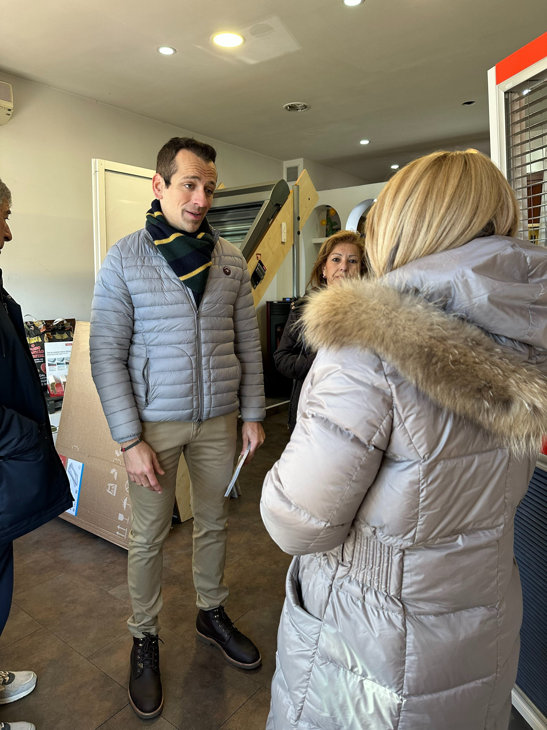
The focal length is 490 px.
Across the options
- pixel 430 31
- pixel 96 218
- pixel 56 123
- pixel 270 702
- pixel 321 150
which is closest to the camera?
pixel 270 702

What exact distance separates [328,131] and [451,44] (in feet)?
6.91

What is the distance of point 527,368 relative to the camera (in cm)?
72

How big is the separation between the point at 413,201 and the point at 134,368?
1.13 meters

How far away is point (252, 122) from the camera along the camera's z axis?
5.16 metres

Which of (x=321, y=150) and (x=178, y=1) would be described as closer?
(x=178, y=1)

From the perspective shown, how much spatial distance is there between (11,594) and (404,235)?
1.62 metres

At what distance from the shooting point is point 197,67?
3.76 metres

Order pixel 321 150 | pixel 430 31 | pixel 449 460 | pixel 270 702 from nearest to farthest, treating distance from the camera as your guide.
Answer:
pixel 449 460 → pixel 270 702 → pixel 430 31 → pixel 321 150

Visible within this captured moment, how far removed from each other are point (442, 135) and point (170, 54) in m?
3.72

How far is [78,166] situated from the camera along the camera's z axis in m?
4.27

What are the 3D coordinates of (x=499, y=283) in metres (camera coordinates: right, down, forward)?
(0.31, -0.11, 0.68)

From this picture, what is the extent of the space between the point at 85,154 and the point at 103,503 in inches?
125

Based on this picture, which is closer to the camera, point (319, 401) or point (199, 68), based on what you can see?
point (319, 401)

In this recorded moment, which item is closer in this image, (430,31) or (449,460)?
(449,460)

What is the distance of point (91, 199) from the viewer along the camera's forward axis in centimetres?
436

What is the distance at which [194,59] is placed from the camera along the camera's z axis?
3611mm

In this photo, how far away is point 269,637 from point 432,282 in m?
1.78

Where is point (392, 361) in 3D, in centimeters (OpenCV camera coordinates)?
(17, 0, 71)

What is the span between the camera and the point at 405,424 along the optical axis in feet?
2.41

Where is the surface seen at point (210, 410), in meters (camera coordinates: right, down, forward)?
(-0.22, 0.16, 1.70)

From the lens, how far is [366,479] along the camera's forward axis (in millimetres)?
774

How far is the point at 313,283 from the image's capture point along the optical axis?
253 cm
